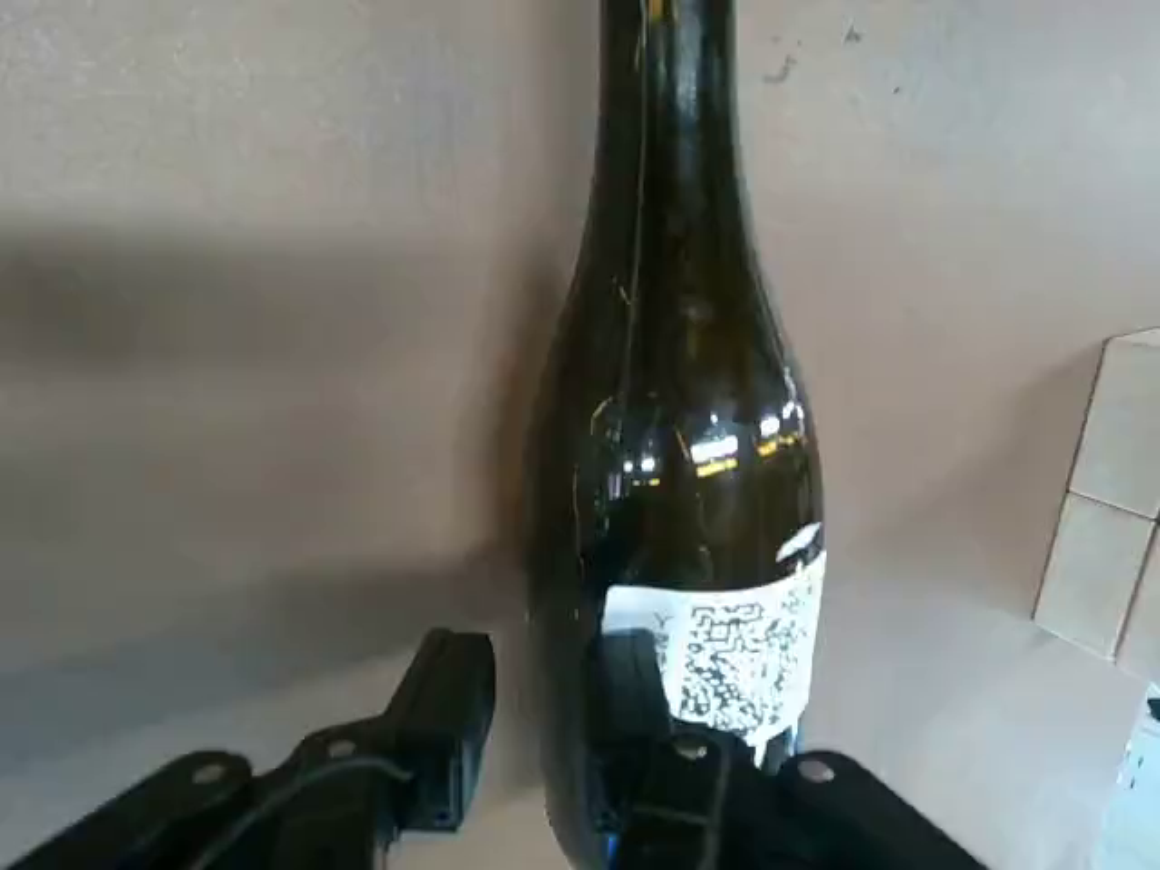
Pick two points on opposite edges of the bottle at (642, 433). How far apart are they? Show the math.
True size ≈ 7.0 cm
Edge pixels: (531, 433), (812, 433)
Size in pixels = 812 - 531 = 281 px
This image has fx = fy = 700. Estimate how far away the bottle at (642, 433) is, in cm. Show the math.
Depth = focal length * true size / size in pixels = 700 * 7.0 / 281 = 17.4 cm
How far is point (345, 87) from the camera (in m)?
0.165
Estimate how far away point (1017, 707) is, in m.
0.512
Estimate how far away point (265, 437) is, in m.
0.179
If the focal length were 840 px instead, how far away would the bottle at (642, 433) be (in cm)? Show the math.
Depth = focal length * true size / size in pixels = 840 * 7.0 / 281 = 20.9 cm
